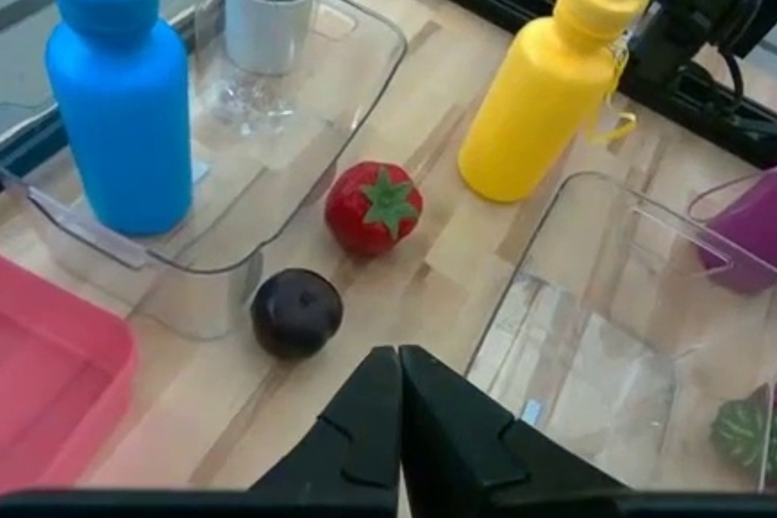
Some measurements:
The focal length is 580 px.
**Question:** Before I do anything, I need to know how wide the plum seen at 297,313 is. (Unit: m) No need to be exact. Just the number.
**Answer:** 0.06

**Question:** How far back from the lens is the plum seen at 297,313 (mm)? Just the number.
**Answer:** 346

